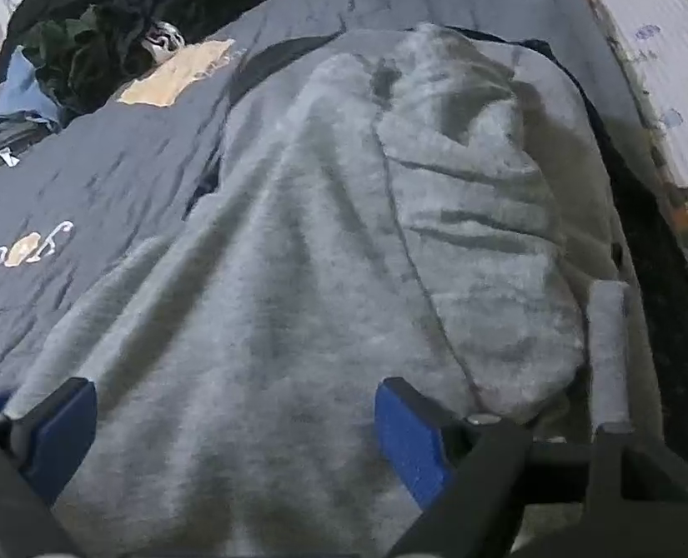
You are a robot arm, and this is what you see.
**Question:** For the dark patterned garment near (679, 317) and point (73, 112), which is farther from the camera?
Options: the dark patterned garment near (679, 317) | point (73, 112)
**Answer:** point (73, 112)

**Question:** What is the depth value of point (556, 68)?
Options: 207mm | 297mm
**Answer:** 297mm

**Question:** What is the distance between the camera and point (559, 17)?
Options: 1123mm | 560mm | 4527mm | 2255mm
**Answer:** 560mm

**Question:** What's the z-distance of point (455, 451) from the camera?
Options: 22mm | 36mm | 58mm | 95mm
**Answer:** 95mm

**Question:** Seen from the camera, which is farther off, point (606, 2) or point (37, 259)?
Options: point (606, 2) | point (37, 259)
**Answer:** point (37, 259)

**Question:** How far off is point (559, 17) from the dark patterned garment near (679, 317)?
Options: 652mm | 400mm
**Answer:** 400mm

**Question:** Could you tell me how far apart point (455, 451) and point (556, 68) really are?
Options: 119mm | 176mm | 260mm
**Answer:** 260mm

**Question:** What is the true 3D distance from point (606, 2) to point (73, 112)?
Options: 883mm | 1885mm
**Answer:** 883mm

